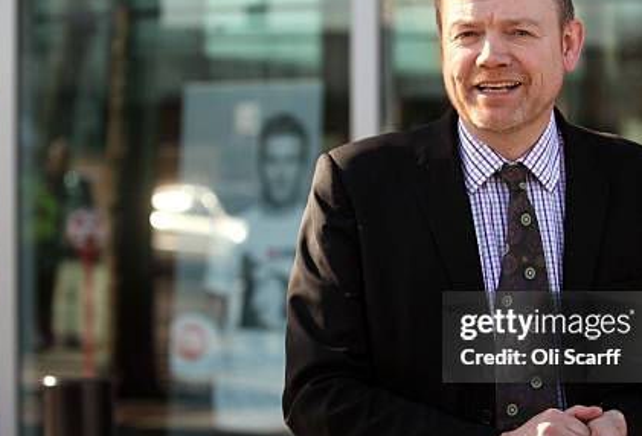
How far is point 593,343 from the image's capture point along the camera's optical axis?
7.37ft

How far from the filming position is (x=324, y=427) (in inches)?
84.2

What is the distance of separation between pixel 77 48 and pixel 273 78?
46.2 inches

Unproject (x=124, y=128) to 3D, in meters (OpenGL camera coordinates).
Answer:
(-1.06, 0.48, -7.31)

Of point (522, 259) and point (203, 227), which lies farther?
point (203, 227)

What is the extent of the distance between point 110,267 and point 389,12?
2.10 m

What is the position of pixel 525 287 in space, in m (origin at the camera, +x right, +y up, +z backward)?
(0.34, -0.12, -2.23)

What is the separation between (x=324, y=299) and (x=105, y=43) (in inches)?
211

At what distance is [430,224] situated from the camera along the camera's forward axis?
7.28 feet

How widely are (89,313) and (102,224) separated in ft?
1.65

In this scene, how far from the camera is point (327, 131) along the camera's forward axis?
685 centimetres

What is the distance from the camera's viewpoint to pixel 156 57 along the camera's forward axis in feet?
23.7

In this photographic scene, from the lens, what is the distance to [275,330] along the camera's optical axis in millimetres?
7047

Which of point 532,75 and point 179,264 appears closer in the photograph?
point 532,75

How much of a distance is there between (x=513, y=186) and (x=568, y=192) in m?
0.09

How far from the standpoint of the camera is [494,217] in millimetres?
2286

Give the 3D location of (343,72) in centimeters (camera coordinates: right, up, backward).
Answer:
(12, 73, -678)

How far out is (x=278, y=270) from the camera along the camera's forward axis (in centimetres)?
701

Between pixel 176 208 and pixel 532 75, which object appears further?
pixel 176 208

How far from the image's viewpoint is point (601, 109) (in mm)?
6369

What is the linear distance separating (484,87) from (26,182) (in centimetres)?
552
